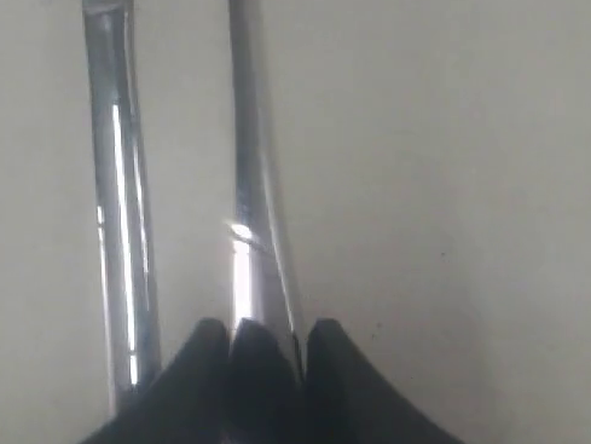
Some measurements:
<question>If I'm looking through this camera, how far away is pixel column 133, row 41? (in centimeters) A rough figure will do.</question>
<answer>About 15 cm.</answer>
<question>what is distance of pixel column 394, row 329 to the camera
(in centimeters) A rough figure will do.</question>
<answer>About 14 cm.</answer>
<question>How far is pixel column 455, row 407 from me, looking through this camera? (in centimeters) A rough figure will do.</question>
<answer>About 14 cm.</answer>
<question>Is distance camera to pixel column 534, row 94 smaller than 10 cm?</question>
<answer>No.</answer>
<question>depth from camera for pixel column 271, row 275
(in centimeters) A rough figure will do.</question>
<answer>About 14 cm.</answer>
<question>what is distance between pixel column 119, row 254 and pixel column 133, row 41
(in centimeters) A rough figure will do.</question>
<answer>About 5 cm.</answer>
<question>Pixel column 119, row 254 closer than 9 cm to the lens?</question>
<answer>No.</answer>
